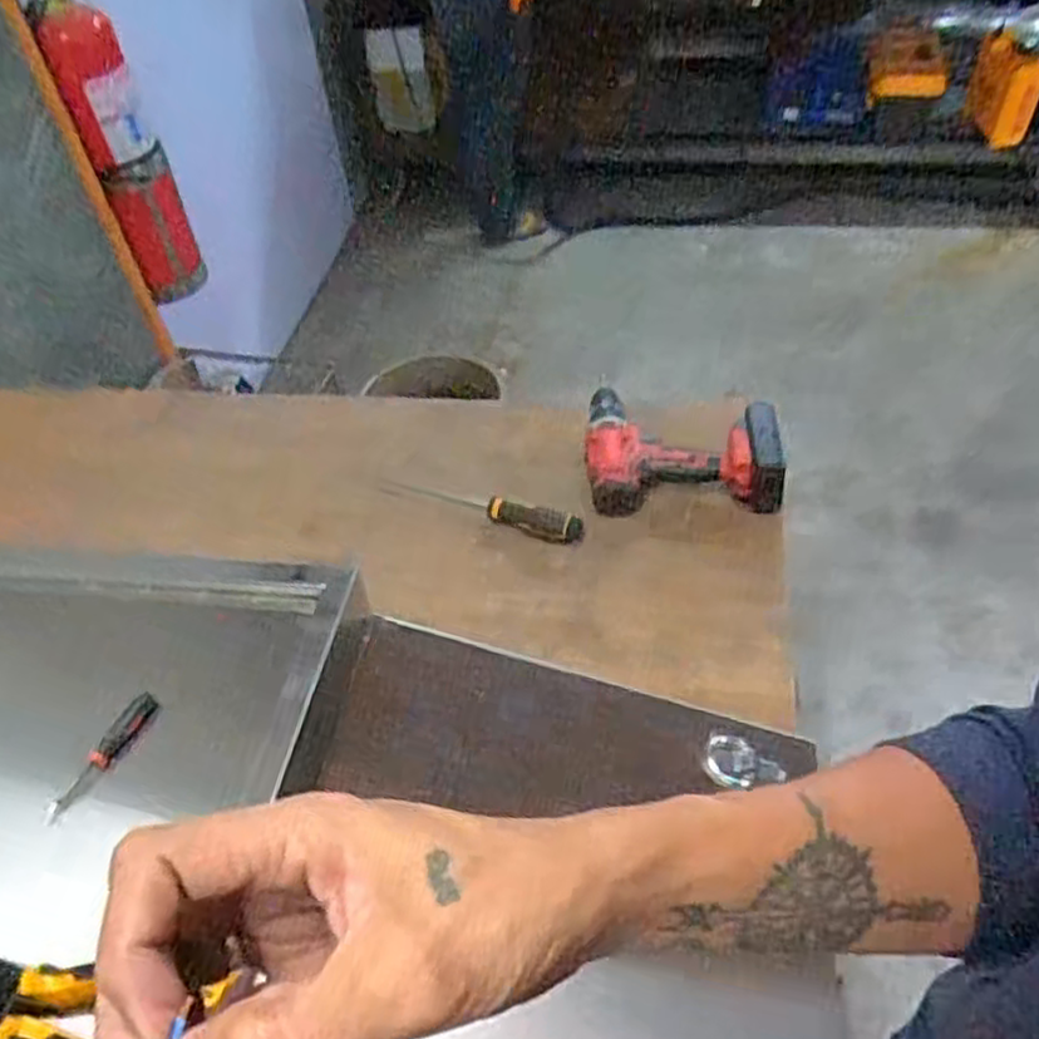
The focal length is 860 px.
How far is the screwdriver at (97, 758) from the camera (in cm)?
49.5
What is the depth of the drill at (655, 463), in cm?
95.0
